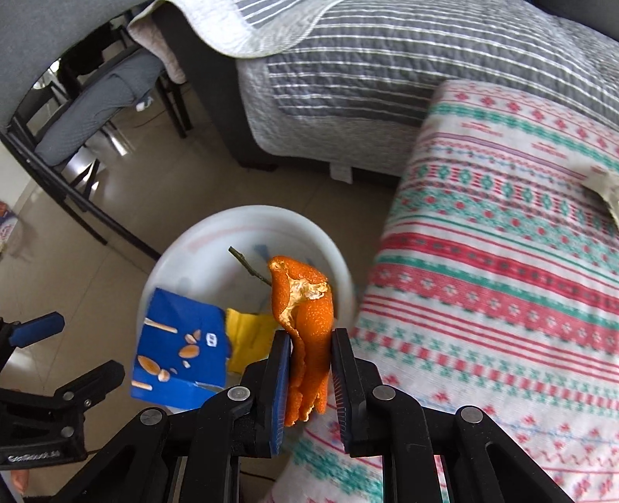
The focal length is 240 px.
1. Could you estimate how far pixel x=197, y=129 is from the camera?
About 107.4cm.
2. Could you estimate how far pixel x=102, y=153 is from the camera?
About 103.2cm.
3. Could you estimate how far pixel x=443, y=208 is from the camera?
About 18.2cm.
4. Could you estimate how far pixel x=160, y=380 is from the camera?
About 15.5cm.
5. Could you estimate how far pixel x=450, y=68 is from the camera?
About 26.4cm.
